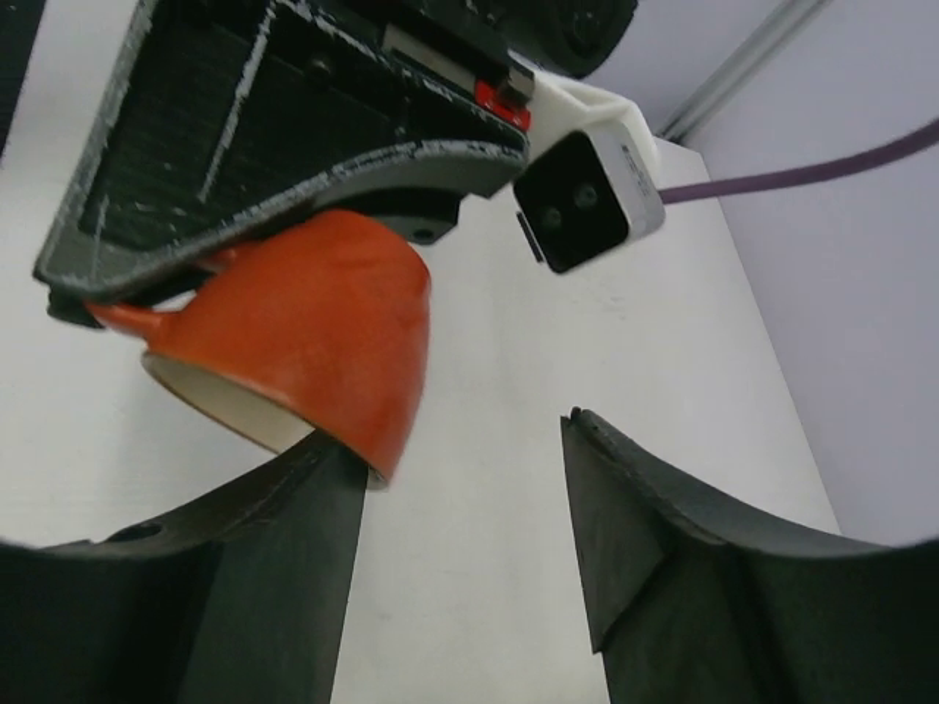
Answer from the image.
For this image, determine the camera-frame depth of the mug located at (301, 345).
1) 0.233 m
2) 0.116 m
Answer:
2)
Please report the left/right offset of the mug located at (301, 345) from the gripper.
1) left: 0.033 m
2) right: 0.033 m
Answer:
1)
